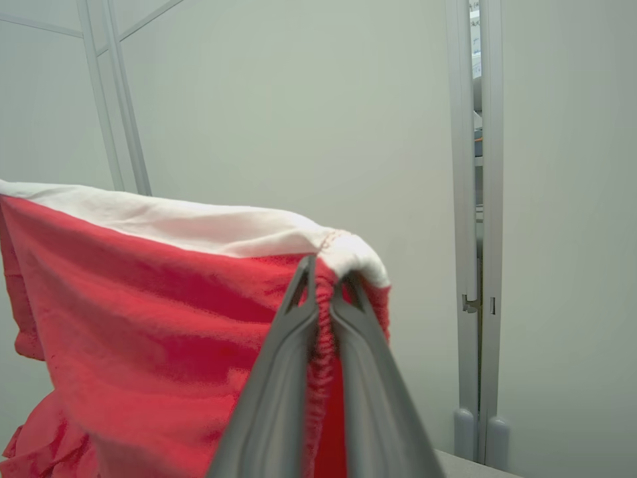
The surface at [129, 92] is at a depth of 105.5 cm.
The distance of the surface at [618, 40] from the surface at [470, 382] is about 63.4 cm.
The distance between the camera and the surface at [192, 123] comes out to 93.7 cm.
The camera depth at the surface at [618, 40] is 44.5 cm.
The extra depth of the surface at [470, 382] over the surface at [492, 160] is 10.8 cm.
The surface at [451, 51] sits 56.4 cm from the camera.
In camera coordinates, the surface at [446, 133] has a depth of 59.9 cm.
